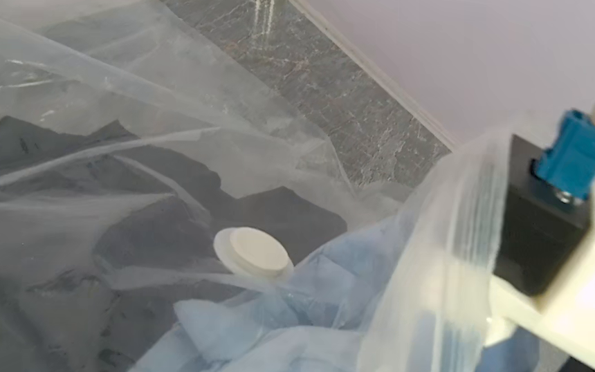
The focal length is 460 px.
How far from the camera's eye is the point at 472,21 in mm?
538

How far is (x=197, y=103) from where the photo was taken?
534mm

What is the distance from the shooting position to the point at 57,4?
578mm

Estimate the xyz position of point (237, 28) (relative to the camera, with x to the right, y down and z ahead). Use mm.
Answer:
(-60, -172, 624)

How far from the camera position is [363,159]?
1.764 ft

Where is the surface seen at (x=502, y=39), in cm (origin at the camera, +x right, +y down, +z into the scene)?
(23.6, -15.9, 51.8)

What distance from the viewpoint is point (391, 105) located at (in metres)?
0.60

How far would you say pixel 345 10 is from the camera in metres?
0.67

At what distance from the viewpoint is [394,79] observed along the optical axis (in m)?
0.65

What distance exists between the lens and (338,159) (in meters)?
0.53

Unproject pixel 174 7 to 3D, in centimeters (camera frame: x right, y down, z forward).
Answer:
(-12.7, -18.6, 61.9)

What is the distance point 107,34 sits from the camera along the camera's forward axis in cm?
56.7
